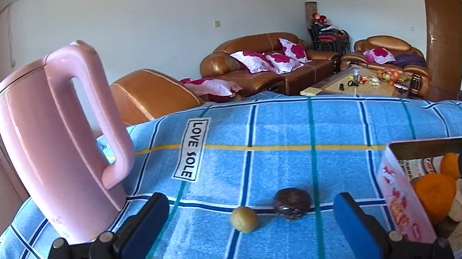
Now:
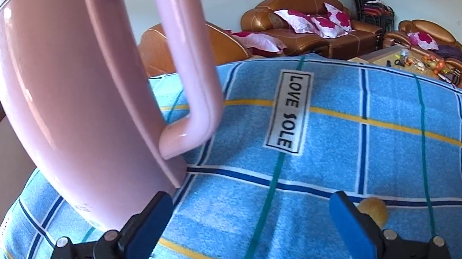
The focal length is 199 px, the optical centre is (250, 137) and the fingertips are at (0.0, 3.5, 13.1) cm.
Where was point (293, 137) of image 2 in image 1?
[193, 169]
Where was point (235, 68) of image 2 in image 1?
[159, 122]
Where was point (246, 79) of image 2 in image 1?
[165, 130]
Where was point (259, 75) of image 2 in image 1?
[173, 125]
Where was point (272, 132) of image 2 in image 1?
[178, 167]
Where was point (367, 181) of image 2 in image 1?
[249, 196]
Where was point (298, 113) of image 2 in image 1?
[197, 151]
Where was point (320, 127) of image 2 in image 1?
[211, 159]
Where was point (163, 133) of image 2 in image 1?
[104, 172]
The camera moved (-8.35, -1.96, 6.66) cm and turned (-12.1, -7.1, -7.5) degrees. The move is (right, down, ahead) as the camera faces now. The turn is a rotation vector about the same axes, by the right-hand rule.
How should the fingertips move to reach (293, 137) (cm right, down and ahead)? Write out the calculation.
Same point in image 1: (193, 169)
Lens distortion: small
Corrected for the turn = (193, 169) rotated by (12.1, 7.1, 7.5) degrees = (218, 121)
Parallax in x = 218 - 293 = -75 px
Pixels from centre = 218 - 250 = -32 px
Depth = (focal length * move right - pixels from centre * move ahead) / parallax = (199 * (-8.35) - (-32) * 6.66) / (-75) = (-1661.65 - (-213.12)) / (-75) = -1448.53 / (-75) = 19.3 cm
Right of the camera = (x - centre x) * depth / focal length = (293 - 250) * 19.3 / 199 = 4.2 cm
Down from the camera = (y - centre y) * depth / focal length = (137 - 137) * 19.3 / 199 = 0.0 cm
From the fingertips = (right, down, depth) - fingertips = (4.2, 0.0, 19.3) - (0.0, 3.5, 13.1) = (4.2, -3.5, 6.2) cm
Would closing now pinch that exact spot? no
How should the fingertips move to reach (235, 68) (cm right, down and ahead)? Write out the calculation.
Same point in image 1: (159, 122)
Lens distortion: too large to triangulate
Depth ~ 23.6 cm
Right of the camera ~ -1.8 cm
Down from the camera ~ -8.6 cm
From the fingertips = (right, down, depth) - fingertips = (-1.8, -8.6, 23.6) - (0.0, 3.5, 13.1) = (-1.8, -12.1, 10.5) cm
Would closing now pinch that exact spot? no
